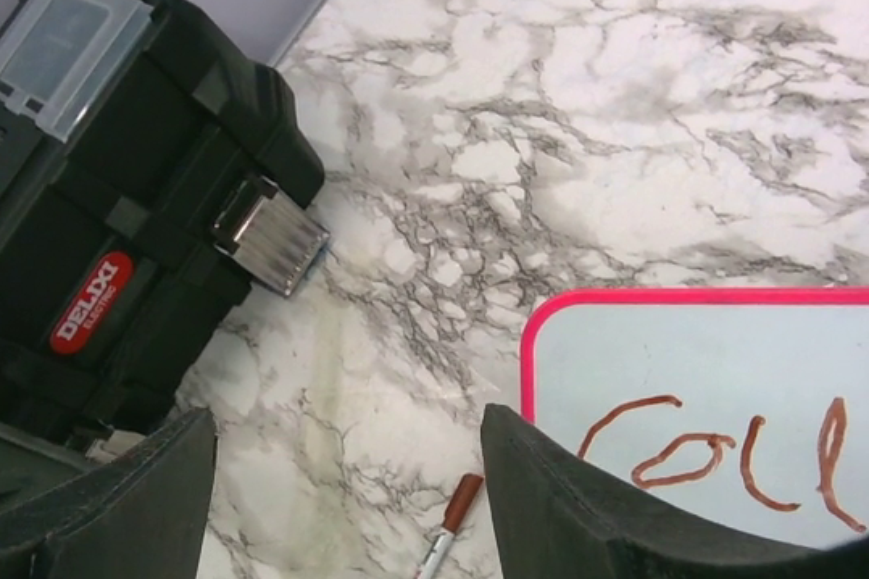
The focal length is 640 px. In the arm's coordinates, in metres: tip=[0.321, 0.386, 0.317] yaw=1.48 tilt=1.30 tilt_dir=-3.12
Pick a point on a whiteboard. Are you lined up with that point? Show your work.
Whiteboard: pixel (782, 357)
Spot straight below the gripper: (541, 538)
Error right in the image ≈ 0.119 m
Error up in the image ≈ 0.042 m
Image right, in the arm's axes = (cos(yaw), sin(yaw)) = (cos(1.48), sin(1.48)) = (0.091, 0.996)
Image up, in the arm's axes = (-sin(yaw), cos(yaw)) = (-0.996, 0.091)
Move = error right × image right + error up × image up = 0.119 × (0.091, 0.996) + 0.042 × (-0.996, 0.091) = (-0.031, 0.122) m
New position = tip + move = (0.321, 0.386) + (-0.031, 0.122) = (0.290, 0.508) m
Distance to move = √((-0.031)² + 0.122²) = 0.126 m
Lined up (within 0.02 m)? 0.126 ≥ 0.02, so no
